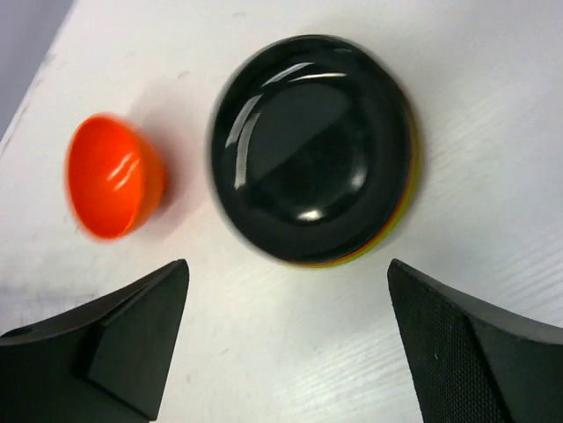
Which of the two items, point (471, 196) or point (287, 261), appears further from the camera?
point (287, 261)

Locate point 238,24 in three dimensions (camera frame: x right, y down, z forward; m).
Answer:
(-0.041, -0.158, 0.282)

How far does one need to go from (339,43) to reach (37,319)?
55.4cm

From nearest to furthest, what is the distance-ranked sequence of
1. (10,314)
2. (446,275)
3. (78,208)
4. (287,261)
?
(446,275) → (287,261) → (78,208) → (10,314)

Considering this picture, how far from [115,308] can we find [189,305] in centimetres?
25.6

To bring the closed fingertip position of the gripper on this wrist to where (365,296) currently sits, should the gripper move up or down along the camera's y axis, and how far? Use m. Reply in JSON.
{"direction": "down", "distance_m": 0.039}

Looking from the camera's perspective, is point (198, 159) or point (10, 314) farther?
point (10, 314)

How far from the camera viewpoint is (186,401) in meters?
0.353

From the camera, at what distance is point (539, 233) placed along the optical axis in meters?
0.192

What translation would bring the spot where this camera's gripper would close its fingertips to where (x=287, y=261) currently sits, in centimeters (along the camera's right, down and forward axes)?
(0.0, 1.3, 9.4)

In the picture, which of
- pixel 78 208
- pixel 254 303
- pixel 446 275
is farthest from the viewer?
pixel 78 208

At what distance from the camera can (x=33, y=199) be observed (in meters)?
0.475

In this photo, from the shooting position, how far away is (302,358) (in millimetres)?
277

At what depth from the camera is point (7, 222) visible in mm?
522

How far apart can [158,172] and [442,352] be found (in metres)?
0.277

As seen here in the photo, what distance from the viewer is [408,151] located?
199 millimetres

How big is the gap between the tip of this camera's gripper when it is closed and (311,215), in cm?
9.2

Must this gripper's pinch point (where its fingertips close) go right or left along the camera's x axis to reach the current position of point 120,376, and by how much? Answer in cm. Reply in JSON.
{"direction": "left", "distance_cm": 4.3}

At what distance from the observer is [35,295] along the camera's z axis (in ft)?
1.624

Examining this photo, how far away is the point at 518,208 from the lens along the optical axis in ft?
0.643

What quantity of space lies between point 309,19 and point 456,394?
0.825 feet

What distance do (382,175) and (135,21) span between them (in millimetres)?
303

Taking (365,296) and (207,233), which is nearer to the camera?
(365,296)

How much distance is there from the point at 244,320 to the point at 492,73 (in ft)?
0.842

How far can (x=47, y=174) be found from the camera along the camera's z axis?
45.2cm

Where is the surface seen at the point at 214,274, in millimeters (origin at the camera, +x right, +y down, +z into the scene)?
(-68, 53, 318)

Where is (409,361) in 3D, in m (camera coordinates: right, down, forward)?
(0.043, 0.052, 0.123)
